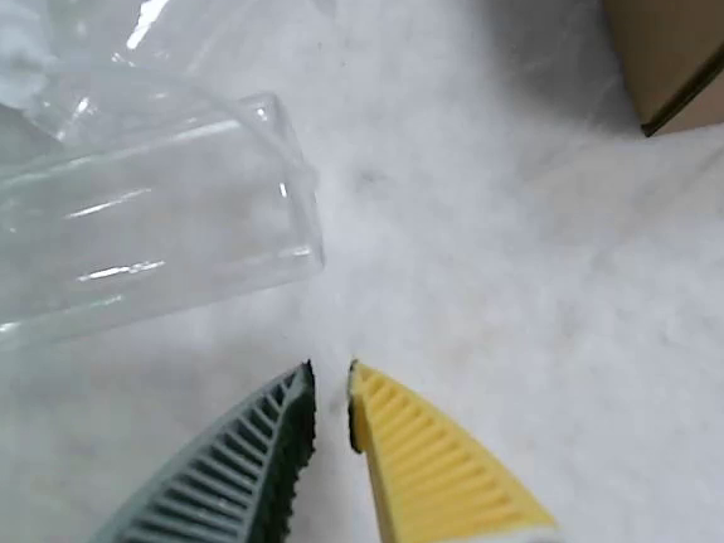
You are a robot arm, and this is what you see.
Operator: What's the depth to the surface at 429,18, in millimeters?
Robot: 177 millimeters
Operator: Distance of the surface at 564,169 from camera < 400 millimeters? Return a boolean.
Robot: true
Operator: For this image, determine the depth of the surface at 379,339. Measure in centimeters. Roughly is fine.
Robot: 16 centimeters
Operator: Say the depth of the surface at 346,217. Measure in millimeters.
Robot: 168 millimeters
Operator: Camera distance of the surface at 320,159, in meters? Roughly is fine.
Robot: 0.17 meters
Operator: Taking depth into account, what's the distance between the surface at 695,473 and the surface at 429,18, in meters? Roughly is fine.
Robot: 0.15 meters
